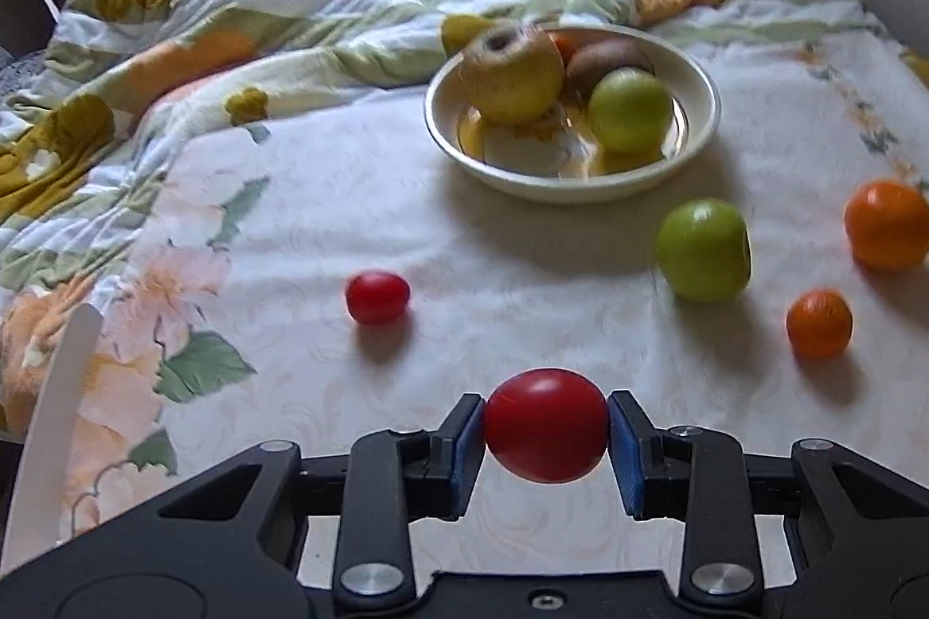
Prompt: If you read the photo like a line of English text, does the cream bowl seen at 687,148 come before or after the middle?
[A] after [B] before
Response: A

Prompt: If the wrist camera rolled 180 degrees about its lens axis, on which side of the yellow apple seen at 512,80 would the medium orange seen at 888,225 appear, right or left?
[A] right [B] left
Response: B

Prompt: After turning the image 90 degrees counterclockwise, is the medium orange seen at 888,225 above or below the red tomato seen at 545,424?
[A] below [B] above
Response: B

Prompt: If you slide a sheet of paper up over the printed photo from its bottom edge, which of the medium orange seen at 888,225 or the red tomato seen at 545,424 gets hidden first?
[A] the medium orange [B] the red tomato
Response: B

